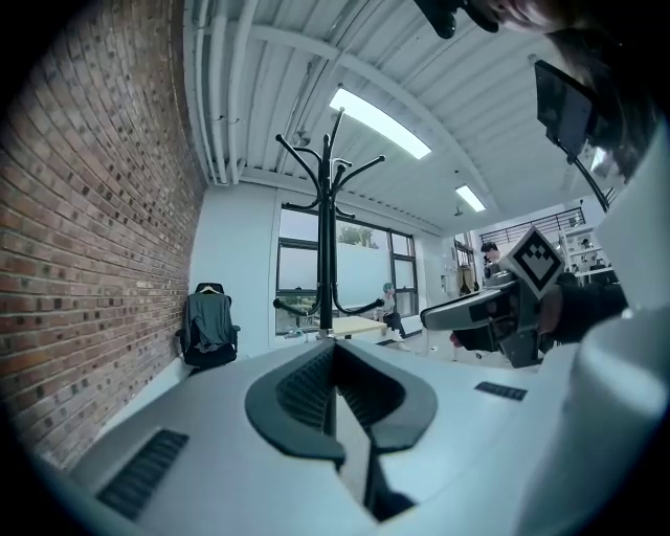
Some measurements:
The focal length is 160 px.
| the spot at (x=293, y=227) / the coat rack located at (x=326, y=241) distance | 2.34 m |
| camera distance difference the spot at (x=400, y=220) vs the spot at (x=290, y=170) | 1.26 m |
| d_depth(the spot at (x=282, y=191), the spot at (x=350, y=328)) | 0.83 m |
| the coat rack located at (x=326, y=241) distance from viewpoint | 0.42 m |
